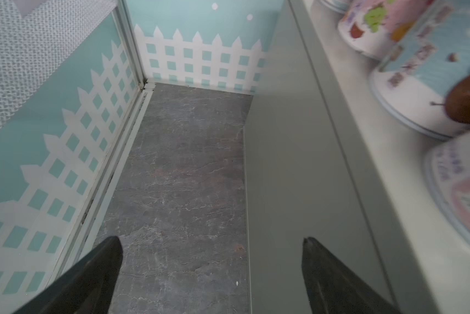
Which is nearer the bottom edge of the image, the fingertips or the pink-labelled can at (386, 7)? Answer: the fingertips
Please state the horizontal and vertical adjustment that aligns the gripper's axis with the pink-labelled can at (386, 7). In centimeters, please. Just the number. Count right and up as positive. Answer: (+13.6, +11.1)
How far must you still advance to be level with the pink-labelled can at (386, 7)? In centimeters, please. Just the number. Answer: 10.4
